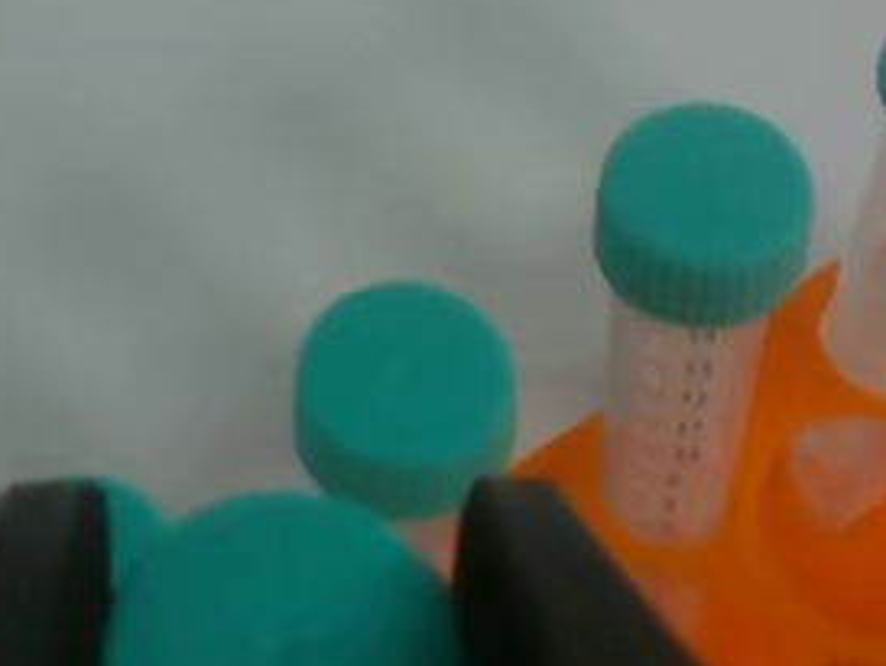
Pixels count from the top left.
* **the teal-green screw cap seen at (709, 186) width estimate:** 2.1 centimeters.
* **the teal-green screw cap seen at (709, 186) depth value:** 19.8 centimeters.
